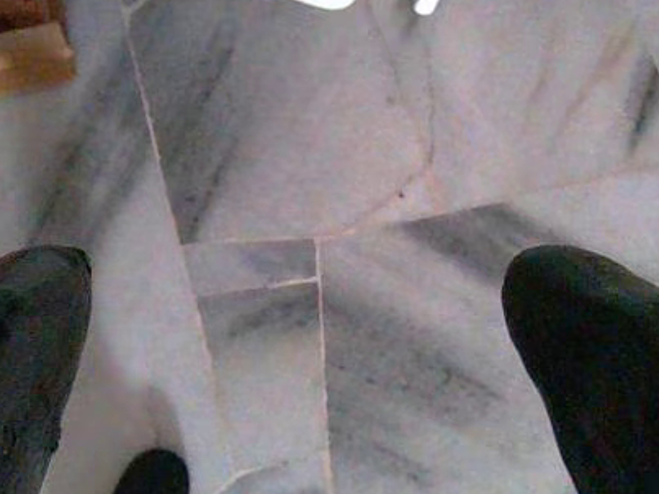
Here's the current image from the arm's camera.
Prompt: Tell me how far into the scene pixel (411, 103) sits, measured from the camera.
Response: 751 mm.

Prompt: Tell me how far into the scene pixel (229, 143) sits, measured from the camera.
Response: 698 mm.

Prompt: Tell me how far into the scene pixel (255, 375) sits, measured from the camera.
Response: 672 mm.

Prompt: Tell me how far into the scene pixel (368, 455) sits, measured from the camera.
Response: 690 mm.

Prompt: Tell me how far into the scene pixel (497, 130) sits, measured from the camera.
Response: 771 mm.

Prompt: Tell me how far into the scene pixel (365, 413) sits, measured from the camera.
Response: 694 mm.

